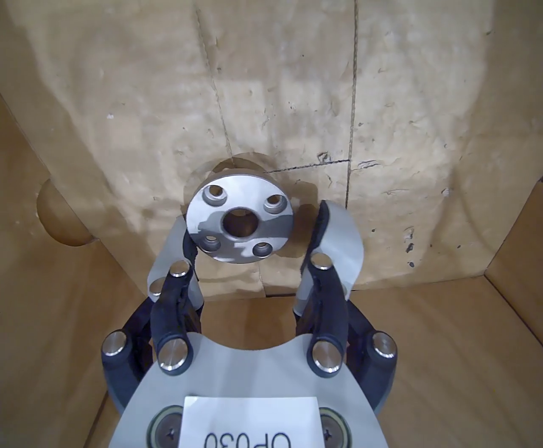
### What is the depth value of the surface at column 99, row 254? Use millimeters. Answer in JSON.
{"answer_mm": 145}

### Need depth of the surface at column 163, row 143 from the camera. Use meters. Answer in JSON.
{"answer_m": 0.103}

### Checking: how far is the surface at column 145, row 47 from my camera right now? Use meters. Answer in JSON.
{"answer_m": 0.080}

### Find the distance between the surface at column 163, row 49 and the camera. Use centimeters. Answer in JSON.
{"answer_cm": 8.0}

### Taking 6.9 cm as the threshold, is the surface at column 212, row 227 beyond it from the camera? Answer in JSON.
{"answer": true}

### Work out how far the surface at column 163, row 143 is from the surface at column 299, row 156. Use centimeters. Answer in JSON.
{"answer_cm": 7.0}

